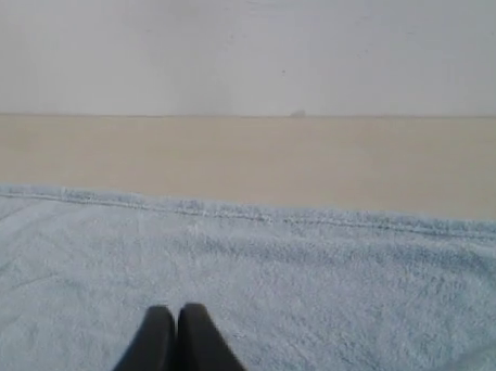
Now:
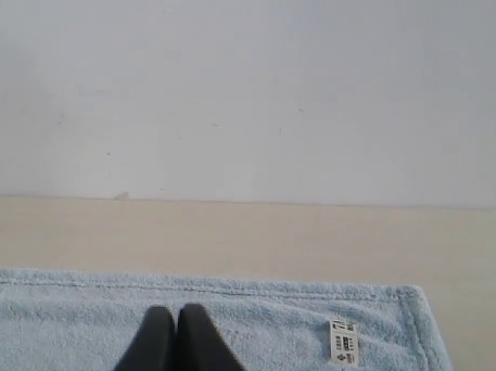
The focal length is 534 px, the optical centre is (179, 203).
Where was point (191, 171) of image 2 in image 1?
[379, 86]
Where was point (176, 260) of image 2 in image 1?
[366, 192]
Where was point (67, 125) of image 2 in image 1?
[243, 44]
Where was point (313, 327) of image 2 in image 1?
out of view
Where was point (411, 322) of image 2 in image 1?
out of view
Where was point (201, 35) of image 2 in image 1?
out of view
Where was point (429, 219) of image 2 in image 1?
out of view
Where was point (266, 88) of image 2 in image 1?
out of view
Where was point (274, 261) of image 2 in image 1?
[482, 194]
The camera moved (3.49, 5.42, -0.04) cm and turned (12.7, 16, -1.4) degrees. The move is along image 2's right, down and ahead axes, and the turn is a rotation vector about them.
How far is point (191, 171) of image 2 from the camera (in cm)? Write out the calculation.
Match in image 1: (379, 86)
Lens distortion: small
Corrected for the turn = (379, 86) rotated by (-12.7, -16, 1.4) degrees = (220, 213)
Shift in y = 213 - 171 = 42 px
Pixels from centre = 213 - 203 = 10 px
Depth = (focal length * move down - pixels from centre * move ahead) / shift = (534 * 5.42 - 10 * (-0.04)) / 42 = (2894.28 - (-0.4)) / 42 = 2894.68 / 42 = 68.9 cm
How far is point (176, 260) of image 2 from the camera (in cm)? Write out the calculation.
Match in image 1: (366, 192)
Lens distortion: small
Corrected for the turn = (366, 192) rotated by (-12.7, -16, 1.4) degrees = (210, 313)
Shift in y = 313 - 260 = 53 px
Pixels from centre = 313 - 203 = 110 px
Depth = (focal length * move down - pixels from centre * move ahead) / shift = (534 * 5.42 - 110 * (-0.04)) / 53 = (2894.28 - (-4.4)) / 53 = 2898.68 / 53 = 54.7 cm
